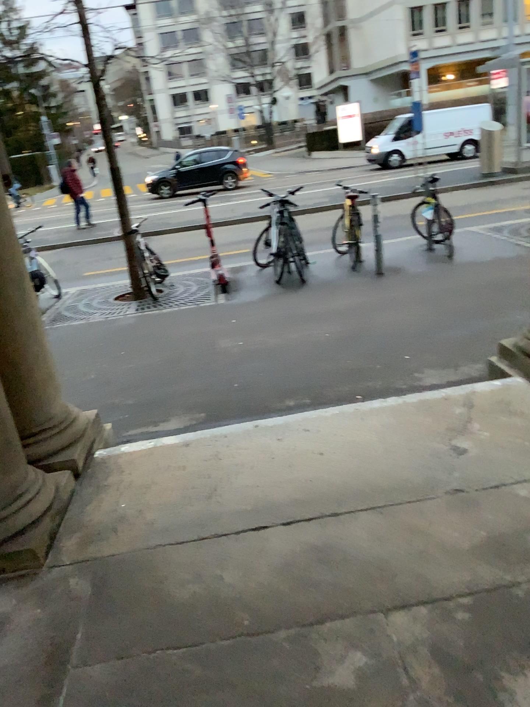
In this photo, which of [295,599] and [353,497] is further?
[353,497]

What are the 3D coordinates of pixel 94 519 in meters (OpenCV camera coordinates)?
(-0.73, 0.74, 2.51)

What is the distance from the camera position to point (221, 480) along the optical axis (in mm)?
2672

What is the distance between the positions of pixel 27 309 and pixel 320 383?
204cm

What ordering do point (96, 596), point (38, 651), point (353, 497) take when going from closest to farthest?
point (38, 651)
point (96, 596)
point (353, 497)

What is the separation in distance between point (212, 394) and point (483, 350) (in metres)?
1.98

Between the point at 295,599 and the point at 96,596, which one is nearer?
the point at 295,599

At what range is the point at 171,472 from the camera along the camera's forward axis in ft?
9.22

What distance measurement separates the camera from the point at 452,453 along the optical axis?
2588 millimetres

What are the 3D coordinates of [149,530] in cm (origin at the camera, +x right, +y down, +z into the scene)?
(-47, 75, 238)

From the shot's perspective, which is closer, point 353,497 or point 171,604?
point 171,604

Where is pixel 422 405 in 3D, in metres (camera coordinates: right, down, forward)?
(0.83, 0.32, 3.07)

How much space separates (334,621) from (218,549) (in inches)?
22.4

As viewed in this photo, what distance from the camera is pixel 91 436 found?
3.15 m

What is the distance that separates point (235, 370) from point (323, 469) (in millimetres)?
2018

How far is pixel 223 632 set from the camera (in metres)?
1.82

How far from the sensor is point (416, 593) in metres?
1.85

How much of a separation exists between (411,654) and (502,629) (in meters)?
0.28

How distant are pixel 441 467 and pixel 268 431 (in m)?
0.93

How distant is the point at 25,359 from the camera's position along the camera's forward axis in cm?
282

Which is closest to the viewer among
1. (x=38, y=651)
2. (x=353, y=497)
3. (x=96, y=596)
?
(x=38, y=651)

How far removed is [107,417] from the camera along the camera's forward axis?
13.1ft

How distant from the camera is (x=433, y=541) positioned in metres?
2.07
